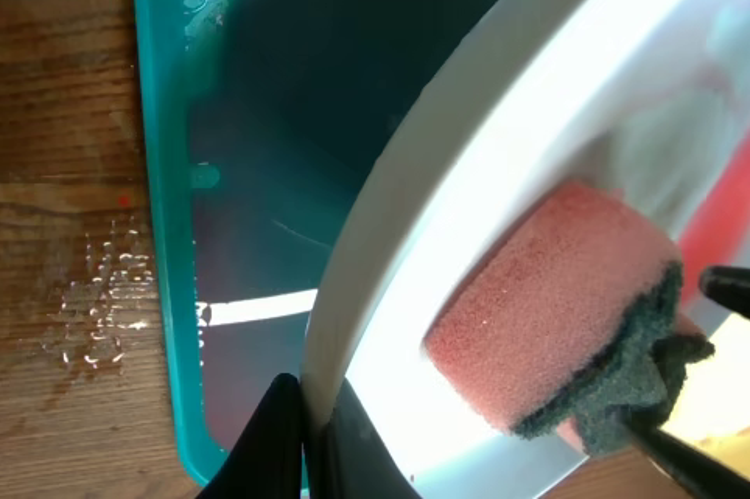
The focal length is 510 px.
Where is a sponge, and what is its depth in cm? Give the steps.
Location: (562, 348)
Edges: (493, 425), (670, 241)
Size in the image = √((670 - 493)² + (425 - 241)²) = 255 px
True size ≈ 5.2 cm
Distance from the camera = focal length × true size / size in the image = 510 × 5.2 / 255 = 10.4 cm
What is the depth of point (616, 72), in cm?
9.1
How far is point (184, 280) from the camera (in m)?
0.205
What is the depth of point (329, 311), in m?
0.080
